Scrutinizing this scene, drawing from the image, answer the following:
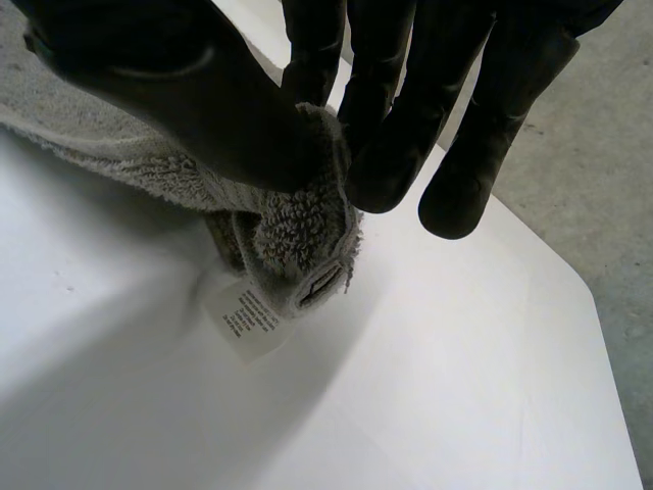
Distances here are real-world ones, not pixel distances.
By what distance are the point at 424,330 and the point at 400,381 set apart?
5.3cm

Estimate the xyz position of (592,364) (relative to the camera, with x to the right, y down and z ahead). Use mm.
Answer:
(275, 126, 406)

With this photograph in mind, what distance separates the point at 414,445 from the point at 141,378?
0.135 metres

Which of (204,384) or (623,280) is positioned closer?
(204,384)

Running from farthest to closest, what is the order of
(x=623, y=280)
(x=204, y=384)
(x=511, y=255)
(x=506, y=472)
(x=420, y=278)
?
(x=623, y=280) > (x=511, y=255) > (x=420, y=278) > (x=506, y=472) > (x=204, y=384)

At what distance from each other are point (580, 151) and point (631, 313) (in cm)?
26.8

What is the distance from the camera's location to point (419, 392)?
8.84 inches

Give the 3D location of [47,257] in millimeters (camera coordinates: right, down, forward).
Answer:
(-107, 6, 155)

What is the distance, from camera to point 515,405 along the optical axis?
10.63 inches

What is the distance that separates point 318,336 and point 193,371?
7.0 centimetres

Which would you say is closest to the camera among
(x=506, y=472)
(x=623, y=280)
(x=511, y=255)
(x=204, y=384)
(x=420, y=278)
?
(x=204, y=384)

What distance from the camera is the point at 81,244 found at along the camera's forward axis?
0.166 metres

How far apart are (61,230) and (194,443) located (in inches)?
3.99

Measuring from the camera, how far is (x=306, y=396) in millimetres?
182

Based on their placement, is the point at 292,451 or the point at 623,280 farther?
the point at 623,280

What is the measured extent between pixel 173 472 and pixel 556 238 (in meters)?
0.650

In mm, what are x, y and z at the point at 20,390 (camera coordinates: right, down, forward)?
(-95, 47, 125)

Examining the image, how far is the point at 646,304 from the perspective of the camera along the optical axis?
602 mm

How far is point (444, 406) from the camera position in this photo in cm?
22.9

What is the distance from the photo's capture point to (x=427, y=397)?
225 millimetres

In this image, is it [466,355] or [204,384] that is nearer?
[204,384]

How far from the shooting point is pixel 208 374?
0.535 ft

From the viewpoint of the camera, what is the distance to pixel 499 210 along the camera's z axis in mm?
593
